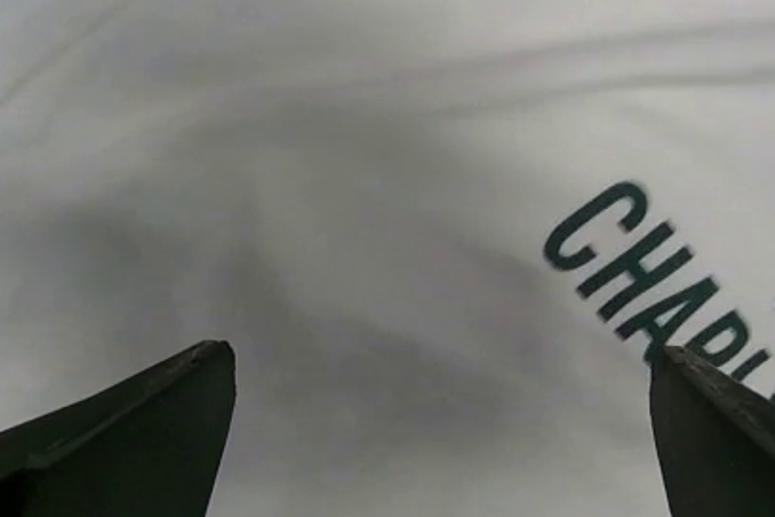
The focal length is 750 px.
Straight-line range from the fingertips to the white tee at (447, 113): 0.062m.
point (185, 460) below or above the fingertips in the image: Below.
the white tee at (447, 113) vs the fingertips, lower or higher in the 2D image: Higher.
